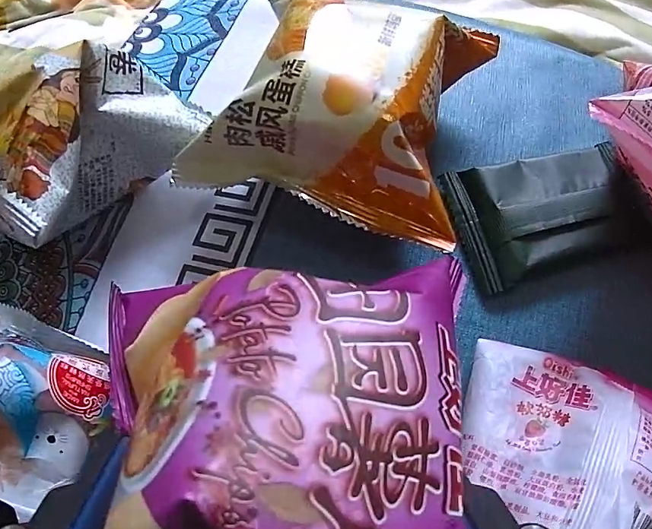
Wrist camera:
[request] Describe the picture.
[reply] Several packaged snacks in colorful wrappers lie spread out on a patterned blue and white cloth.
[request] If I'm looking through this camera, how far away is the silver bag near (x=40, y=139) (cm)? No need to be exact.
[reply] 13
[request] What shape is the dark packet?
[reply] Roughly rectangular
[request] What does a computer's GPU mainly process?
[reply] Graphics and images
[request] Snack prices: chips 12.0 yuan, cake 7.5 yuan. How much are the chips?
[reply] The chips cost 12.0 yuan.
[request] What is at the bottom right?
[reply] It is a white and pink Oishi candy packet.
